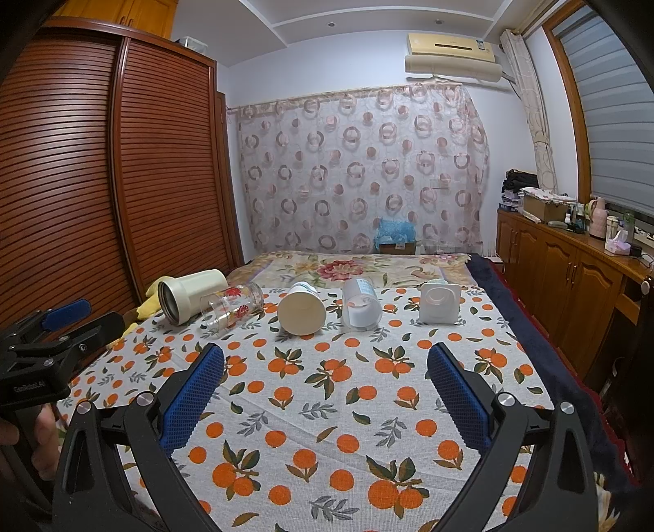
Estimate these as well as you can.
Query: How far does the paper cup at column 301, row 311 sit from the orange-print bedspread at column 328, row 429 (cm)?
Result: Around 18.4 centimeters
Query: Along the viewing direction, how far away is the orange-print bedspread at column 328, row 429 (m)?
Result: Around 0.213 meters
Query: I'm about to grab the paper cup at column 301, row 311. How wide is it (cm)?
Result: Around 7.1 centimeters
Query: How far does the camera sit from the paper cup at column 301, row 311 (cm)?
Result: Around 36.4 centimeters
